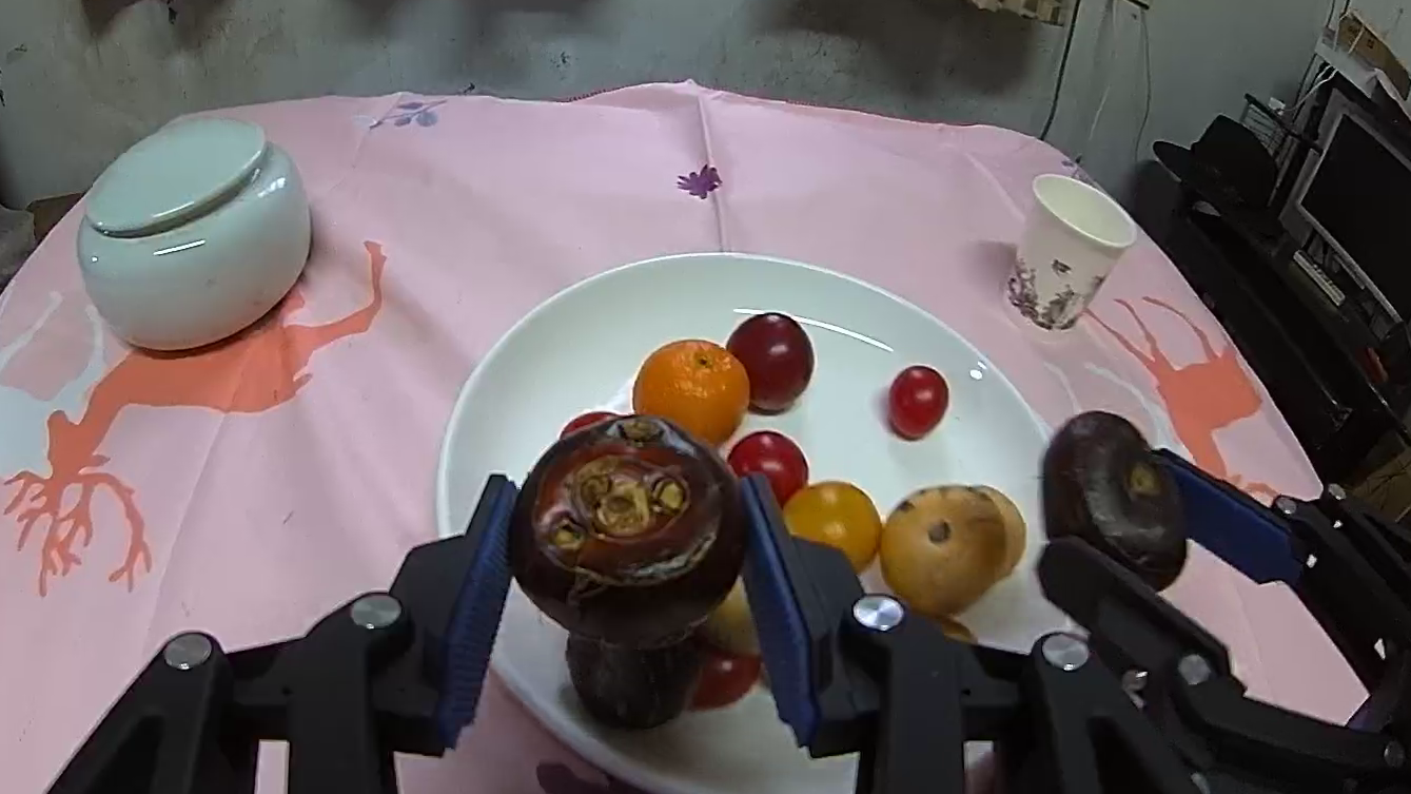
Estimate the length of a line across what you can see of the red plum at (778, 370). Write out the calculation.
True size ≈ 4.2 cm
Edge pixels: (757, 315), (792, 406)
Size in pixels = √((792 - 757)² + (406 - 315)²) = 97 px
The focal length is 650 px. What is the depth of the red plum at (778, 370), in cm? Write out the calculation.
Distance from the camera = focal length · true size / size in pixels = 650 · 4.2 / 97 = 28.1 cm
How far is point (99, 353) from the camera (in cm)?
27.0
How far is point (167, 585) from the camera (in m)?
0.188
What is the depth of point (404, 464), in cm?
24.7
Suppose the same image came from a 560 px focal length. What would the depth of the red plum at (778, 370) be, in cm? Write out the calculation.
Distance from the camera = focal length · true size / size in pixels = 560 · 4.2 / 97 = 24.2 cm
